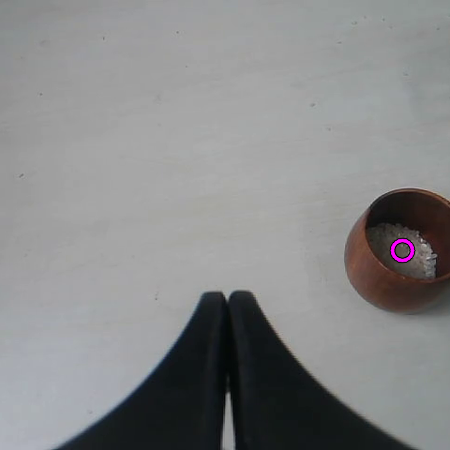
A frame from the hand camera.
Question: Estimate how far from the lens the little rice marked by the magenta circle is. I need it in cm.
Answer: 34.8 cm.

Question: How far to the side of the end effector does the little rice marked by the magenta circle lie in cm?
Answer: 13.4 cm right.

